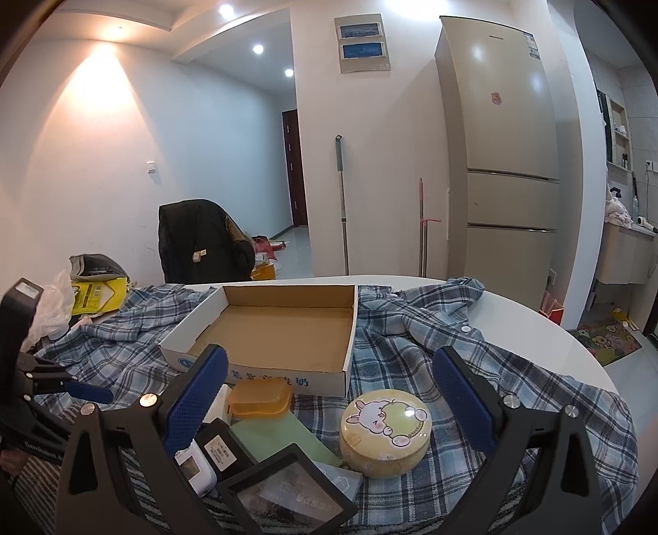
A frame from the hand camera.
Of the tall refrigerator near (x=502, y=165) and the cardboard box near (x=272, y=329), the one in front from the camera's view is the cardboard box.
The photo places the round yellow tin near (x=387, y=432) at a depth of 0.150 m.
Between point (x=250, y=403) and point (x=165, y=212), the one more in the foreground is point (x=250, y=403).
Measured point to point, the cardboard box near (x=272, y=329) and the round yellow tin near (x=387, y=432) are 0.247 m apart.
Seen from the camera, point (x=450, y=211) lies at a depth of 1.413 m.
